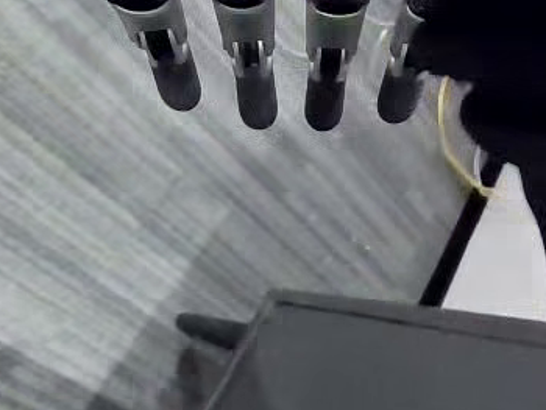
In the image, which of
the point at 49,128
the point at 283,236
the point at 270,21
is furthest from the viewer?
the point at 283,236

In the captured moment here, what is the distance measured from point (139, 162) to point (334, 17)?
1.810 feet

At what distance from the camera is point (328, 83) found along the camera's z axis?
151 millimetres

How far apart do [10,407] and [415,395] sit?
1.604 feet

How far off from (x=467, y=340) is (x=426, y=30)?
25.2cm

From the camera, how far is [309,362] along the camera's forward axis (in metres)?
0.365

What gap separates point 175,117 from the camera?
2.186 feet

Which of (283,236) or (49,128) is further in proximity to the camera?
(283,236)

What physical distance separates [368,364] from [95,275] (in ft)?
1.343

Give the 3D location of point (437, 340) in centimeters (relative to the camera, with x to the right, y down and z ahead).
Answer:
(10.2, 8.4, 28.3)

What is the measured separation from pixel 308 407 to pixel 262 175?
0.439 meters

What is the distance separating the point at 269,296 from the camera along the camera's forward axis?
47.9cm

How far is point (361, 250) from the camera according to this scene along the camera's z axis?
2.684 ft

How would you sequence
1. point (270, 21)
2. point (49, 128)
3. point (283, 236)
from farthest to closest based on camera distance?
point (283, 236) → point (49, 128) → point (270, 21)

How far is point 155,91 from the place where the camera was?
25.68 inches

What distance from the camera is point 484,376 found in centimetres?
24.3

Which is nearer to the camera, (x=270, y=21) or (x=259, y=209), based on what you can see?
(x=270, y=21)

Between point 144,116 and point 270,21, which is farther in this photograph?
point 144,116

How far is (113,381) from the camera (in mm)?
625

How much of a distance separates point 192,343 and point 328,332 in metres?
0.350

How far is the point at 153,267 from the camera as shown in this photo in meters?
0.650

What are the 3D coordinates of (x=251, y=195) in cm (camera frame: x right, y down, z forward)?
(-3.0, -1.5, 72.2)

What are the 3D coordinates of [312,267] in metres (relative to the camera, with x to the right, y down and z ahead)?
(0.067, 0.101, 0.771)
